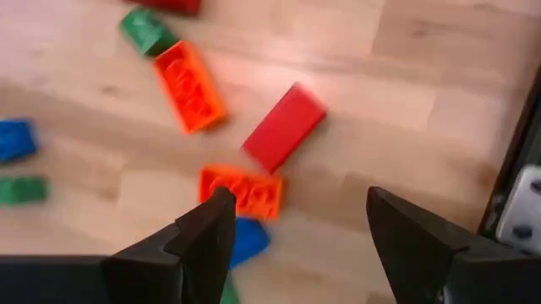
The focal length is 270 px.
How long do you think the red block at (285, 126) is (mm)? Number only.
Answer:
58
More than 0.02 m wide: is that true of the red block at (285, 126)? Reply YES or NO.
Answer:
YES
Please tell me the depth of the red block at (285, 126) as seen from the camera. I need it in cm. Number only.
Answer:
18.9
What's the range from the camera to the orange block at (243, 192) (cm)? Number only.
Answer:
20.9
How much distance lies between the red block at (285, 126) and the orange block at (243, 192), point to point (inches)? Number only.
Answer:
2.4
